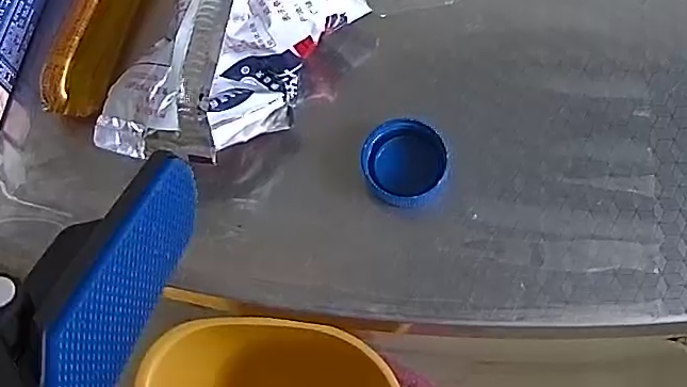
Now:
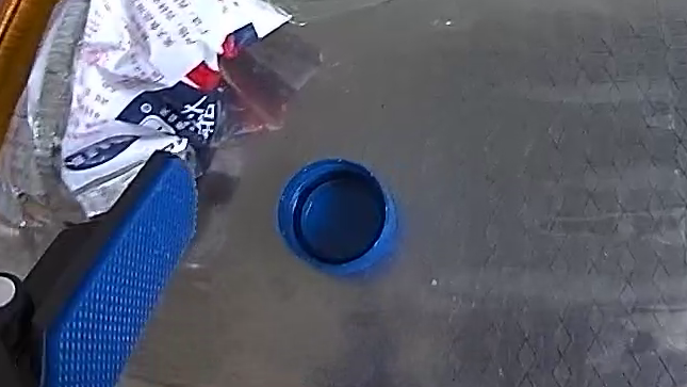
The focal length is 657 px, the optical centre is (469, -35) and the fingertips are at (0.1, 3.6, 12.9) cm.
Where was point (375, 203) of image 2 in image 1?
[436, 153]
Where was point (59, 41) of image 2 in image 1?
[206, 7]
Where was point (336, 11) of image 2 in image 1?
[396, 9]
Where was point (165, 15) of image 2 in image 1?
out of view
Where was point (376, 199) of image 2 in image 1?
[438, 151]
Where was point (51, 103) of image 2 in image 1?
[199, 56]
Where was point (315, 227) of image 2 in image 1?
[386, 169]
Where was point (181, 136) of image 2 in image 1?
[277, 95]
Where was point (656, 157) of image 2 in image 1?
[635, 137]
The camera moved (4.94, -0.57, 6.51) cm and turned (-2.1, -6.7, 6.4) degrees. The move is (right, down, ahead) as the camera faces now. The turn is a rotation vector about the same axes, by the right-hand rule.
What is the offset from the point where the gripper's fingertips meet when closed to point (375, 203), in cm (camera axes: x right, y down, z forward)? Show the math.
Same point in image 1: (436, 153)
Lens distortion: large, but it has little effect on this depth
With the camera's turn undone = (436, 153) rotated by (2.1, 6.7, -6.4) degrees = (532, 126)
Disparity in x = 532 - 375 = 157 px
Pixels from centre = 532 - 469 = 63 px
Depth = (focal length × move right - pixels from centre × move ahead) / disparity = (657 × 4.94 - 63 × 6.51) / 157 = (3245.58 - 410.13) / 157 = 2835.45 / 157 = 18.1 cm
Right of the camera ≈ -2.7 cm
Down from the camera ≈ 6.9 cm
From the fingertips = (right, down, depth) - fingertips = (-2.7, 6.9, 18.1) - (0.1, 3.6, 12.9) = (-2.8, 3.3, 5.2) cm
Would the fingertips close on that exact spot? no
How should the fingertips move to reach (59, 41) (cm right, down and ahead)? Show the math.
Same point in image 1: (206, 7)
Lens distortion: too large to triangulate
Depth by eye ≈ 15.3 cm
Right of the camera ≈ -11.2 cm
Down from the camera ≈ 2.1 cm
From the fingertips = (right, down, depth) - fingertips = (-11.2, 2.1, 15.3) - (0.1, 3.6, 12.9) = (-11.3, -1.5, 2.4) cm
Would the fingertips close on that exact spot? no
